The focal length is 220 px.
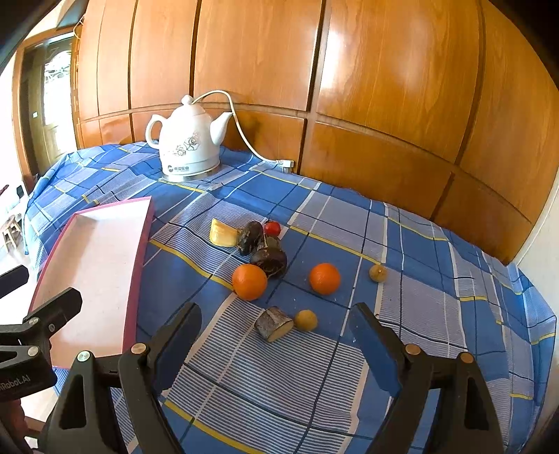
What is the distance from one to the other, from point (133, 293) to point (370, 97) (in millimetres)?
554

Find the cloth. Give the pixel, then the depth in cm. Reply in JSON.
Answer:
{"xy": [437, 297], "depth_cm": 27.1}

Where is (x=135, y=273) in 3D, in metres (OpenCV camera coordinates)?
(-0.167, 0.035, 0.215)

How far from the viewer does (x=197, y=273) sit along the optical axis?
259 mm

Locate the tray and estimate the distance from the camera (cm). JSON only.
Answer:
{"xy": [138, 276], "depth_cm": 22.8}

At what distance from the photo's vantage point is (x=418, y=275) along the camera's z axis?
0.304m

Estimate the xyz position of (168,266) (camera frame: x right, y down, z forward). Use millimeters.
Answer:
(-140, 30, 257)

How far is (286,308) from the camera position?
9.54 inches

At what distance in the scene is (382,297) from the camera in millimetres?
268

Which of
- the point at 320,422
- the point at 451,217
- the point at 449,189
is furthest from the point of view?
the point at 451,217

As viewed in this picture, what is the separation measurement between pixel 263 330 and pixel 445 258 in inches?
15.38

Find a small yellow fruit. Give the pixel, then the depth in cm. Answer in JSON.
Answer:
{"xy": [306, 320], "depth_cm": 21.5}

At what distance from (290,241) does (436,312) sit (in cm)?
26.3

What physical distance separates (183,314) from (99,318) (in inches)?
7.84

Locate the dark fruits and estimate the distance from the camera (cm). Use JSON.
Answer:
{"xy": [268, 260], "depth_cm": 25.2}

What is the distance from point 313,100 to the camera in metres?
0.427

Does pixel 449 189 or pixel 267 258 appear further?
pixel 449 189

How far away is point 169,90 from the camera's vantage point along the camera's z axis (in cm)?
52.3

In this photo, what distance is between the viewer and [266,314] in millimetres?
202

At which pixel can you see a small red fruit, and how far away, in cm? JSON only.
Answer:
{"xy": [271, 228], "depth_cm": 32.4}

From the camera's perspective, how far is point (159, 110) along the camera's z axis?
0.586 m

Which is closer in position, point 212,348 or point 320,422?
point 320,422
